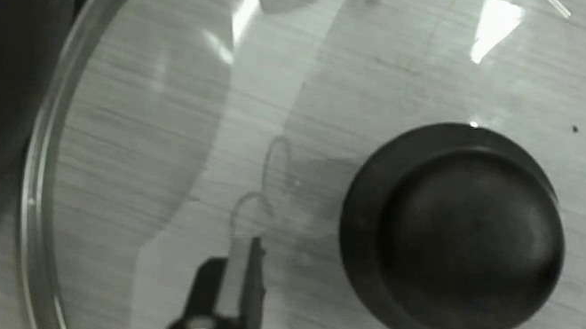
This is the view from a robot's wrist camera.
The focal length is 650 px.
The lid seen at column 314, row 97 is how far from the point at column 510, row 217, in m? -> 0.073
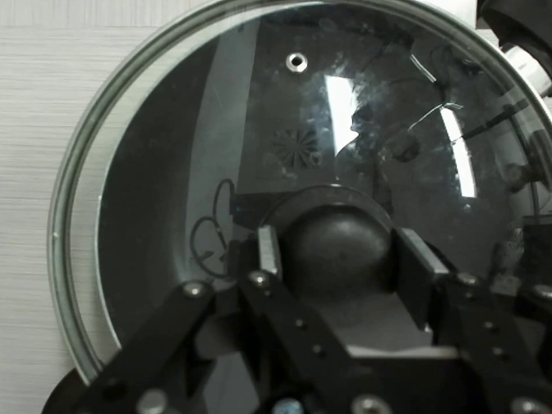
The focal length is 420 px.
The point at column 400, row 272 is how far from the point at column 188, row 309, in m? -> 0.087
